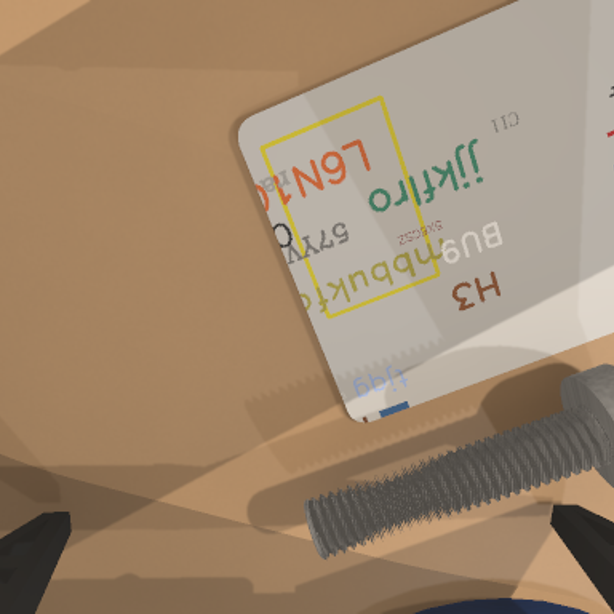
[request] Could you work out how far sideways the hand has to go to line up with the bolt located at (x=514, y=462)? A rough figure will do. Spell it out.
[reply] right by three centimetres
[request] Determine, in the wrist camera frame, whether the TCP must shift up or down to point straight at the bolt located at (x=514, y=462).
[reply] up
[request] Where does the card located at (x=482, y=195) lie vertically with respect to the gripper's line of approach, according to the wrist camera? A rough figure will do. Spell it out.
[reply] up by six centimetres
[request] does the gripper need to shift left to line up with the card located at (x=482, y=195)
Write 1 for yes and 0 for no.
[reply] 0
